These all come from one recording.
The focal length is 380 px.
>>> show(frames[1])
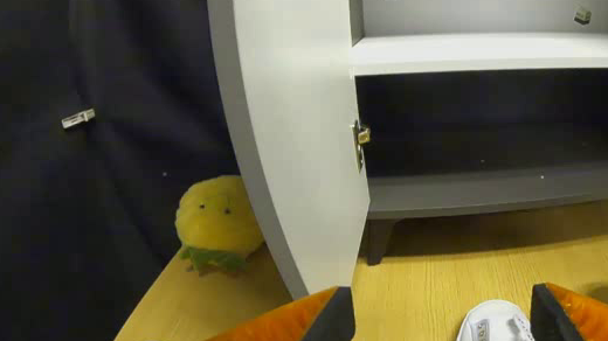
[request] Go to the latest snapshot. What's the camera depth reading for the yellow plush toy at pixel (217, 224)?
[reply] 55.9 centimetres
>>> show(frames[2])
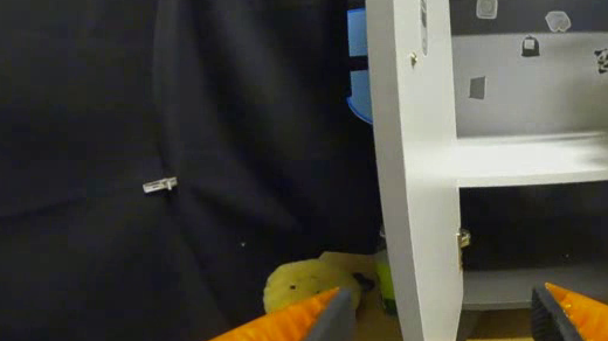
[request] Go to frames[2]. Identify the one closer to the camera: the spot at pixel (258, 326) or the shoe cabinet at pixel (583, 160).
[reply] the spot at pixel (258, 326)
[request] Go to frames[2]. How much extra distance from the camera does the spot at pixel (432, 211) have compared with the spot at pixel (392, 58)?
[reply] 8.0 centimetres
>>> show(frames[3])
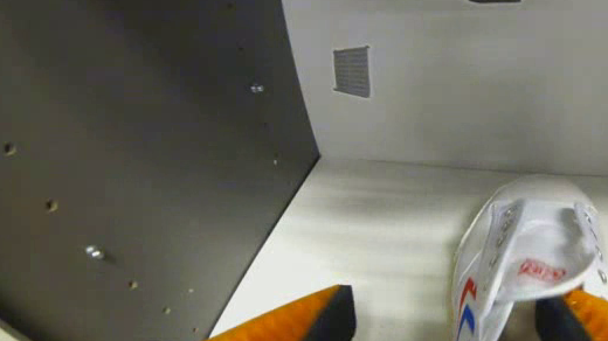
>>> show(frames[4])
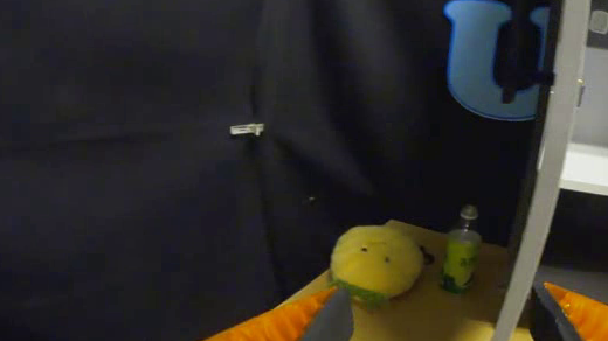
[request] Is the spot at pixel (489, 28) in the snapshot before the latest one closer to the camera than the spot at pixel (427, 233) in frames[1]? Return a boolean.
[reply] true
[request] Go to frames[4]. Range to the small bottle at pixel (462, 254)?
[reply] 61.0 centimetres
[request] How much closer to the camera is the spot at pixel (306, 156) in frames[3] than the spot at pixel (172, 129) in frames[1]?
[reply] 62.3 centimetres
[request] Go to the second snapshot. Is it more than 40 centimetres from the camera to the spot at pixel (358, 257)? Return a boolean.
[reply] true
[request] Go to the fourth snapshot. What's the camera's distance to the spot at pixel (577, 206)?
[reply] 59.4 centimetres
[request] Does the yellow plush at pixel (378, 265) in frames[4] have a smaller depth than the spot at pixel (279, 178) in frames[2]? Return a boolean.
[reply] true
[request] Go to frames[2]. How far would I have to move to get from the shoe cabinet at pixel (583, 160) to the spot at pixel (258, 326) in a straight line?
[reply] 43.7 centimetres
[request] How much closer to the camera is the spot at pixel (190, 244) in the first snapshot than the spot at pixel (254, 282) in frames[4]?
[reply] 57.0 centimetres
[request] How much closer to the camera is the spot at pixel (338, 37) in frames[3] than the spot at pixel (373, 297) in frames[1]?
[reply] 21.7 centimetres
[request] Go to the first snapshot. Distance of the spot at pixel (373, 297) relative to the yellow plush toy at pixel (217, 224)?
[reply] 25.4 centimetres
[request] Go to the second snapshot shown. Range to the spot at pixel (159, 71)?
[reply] 93.0 centimetres
